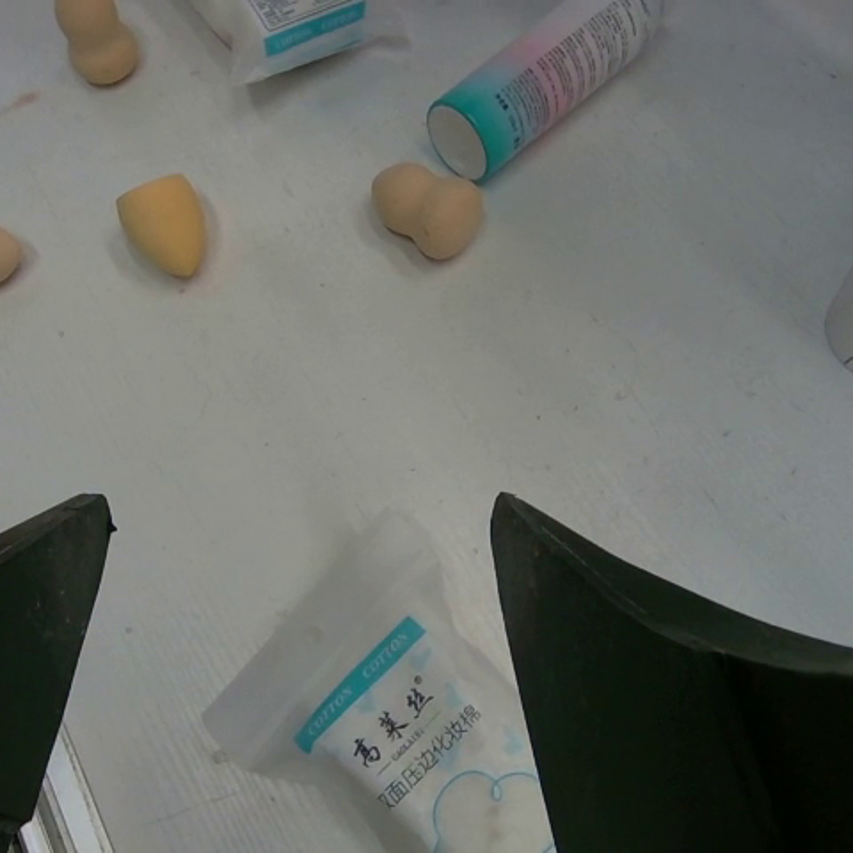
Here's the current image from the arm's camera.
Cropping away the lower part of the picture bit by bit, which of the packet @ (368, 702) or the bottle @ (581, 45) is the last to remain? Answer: the bottle
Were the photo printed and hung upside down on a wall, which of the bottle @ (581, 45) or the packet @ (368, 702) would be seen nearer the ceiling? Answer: the packet
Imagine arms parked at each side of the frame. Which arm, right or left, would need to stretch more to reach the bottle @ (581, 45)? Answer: left
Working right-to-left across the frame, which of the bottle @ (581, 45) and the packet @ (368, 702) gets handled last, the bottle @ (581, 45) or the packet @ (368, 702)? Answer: the packet
